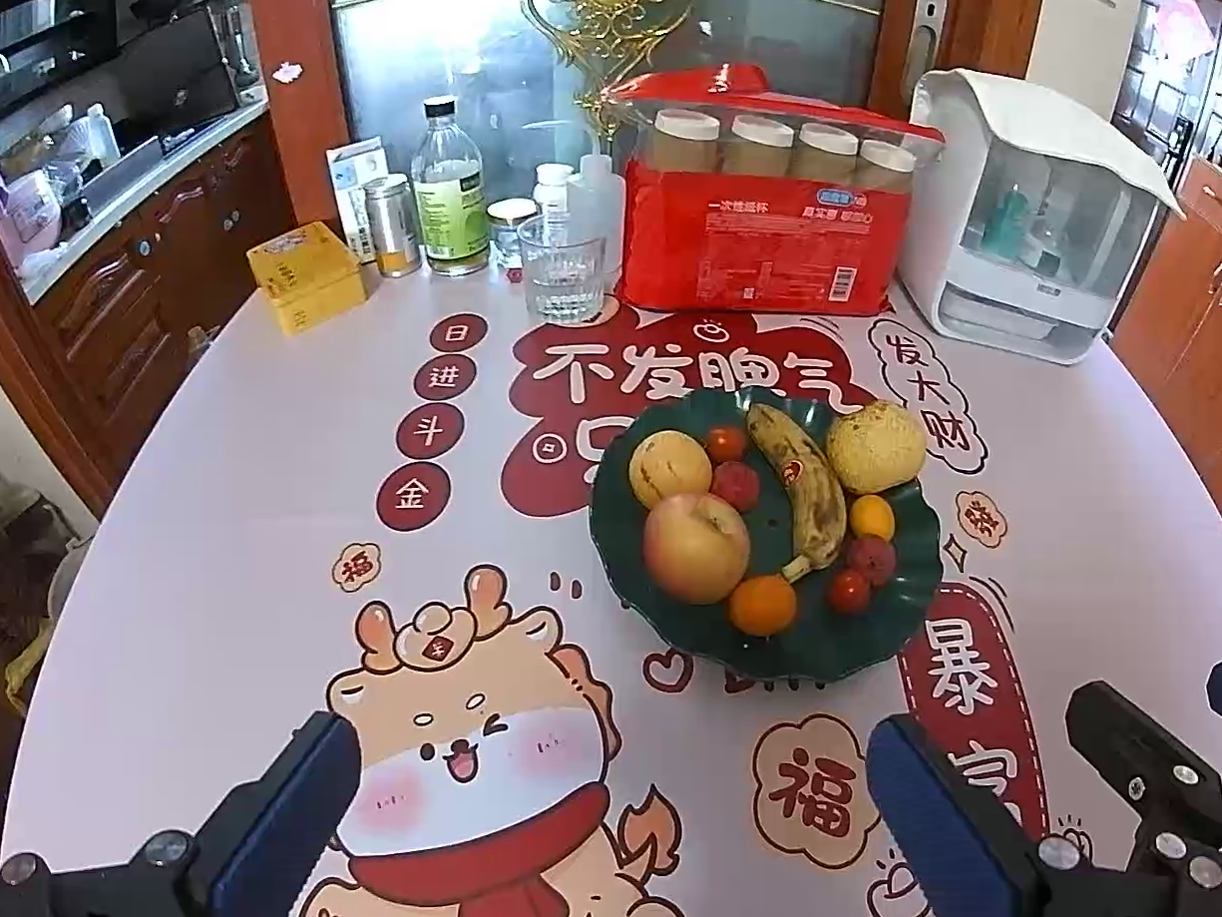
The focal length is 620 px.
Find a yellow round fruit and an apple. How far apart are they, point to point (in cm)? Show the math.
Yellow round fruit: at (667, 462), depth ≈ 37.2 cm
Apple: at (695, 539), depth ≈ 33.2 cm
Offset in the image plane ≈ 4.9 cm
Depth offset = 37.2 - 33.2 = 4.0 cm
Total distance = sqrt(offset in the image plane^2 + depth offset^2) = sqrt(4.9^2 + 4.0^2) = 6.3 cm
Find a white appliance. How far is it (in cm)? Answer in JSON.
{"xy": [1033, 210], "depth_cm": 43.3}
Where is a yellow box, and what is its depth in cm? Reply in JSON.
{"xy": [307, 268], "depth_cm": 54.5}
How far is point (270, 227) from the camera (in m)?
1.649
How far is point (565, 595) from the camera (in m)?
0.378
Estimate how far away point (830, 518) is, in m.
0.369
